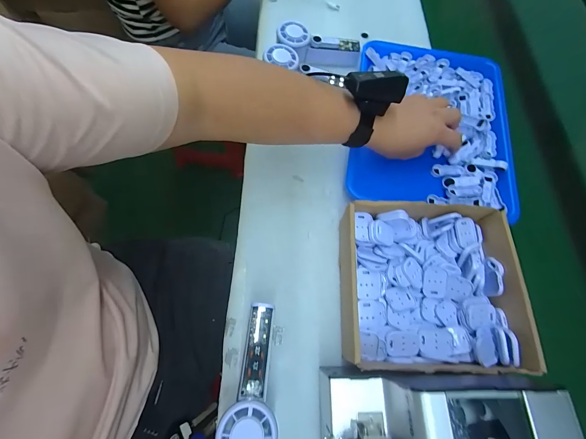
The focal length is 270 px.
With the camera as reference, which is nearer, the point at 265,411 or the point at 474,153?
the point at 265,411

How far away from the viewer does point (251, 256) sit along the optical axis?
1.239 ft

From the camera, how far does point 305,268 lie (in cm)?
37.1

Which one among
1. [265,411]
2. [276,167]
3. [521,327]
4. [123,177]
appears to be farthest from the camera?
[123,177]

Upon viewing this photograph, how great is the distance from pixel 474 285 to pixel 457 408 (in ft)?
0.455

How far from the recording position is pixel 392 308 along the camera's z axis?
0.342m

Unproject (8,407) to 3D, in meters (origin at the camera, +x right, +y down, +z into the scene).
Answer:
(-0.213, 0.141, 0.205)

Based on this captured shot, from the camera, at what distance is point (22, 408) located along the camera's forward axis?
0.696ft

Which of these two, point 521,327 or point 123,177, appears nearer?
point 521,327

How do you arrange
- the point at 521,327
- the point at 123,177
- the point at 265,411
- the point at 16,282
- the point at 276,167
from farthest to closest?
the point at 123,177, the point at 276,167, the point at 521,327, the point at 265,411, the point at 16,282

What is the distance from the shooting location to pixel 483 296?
13.48 inches

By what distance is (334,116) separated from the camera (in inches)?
13.12

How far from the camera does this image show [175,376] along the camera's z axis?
1.262ft

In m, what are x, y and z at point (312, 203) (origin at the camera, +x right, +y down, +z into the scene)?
(0.030, -0.024, 0.412)

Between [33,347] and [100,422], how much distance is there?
108mm

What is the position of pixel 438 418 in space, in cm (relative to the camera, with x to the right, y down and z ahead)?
(10.7, 14.7, 20.1)

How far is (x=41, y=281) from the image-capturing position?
0.207 meters

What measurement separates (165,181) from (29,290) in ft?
3.653

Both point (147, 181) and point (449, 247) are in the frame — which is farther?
point (147, 181)

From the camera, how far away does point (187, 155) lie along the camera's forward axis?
119.5 centimetres

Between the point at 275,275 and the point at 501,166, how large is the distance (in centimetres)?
37.7

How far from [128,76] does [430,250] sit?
383 mm

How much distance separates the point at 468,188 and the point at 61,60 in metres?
0.485
